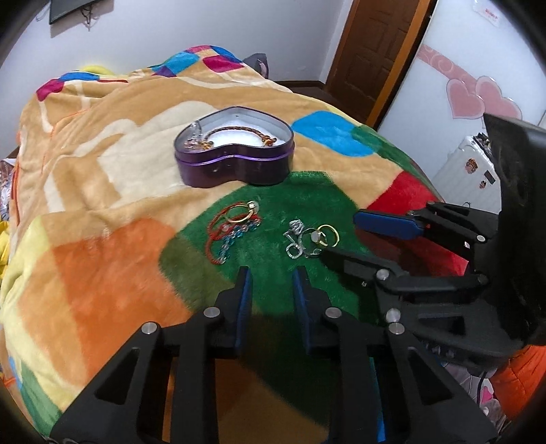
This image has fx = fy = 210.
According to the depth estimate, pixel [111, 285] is 3.3 inches from the camera.
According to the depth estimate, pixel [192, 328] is 2.6 inches from the camera.
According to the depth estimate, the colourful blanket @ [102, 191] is 5.7 inches from the camera.
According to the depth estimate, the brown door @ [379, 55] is 46.6 inches from the camera.
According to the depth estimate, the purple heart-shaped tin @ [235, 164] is 6.2 inches from the camera.
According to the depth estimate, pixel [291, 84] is 68.0 inches from the camera.
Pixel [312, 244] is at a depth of 5.7 inches.
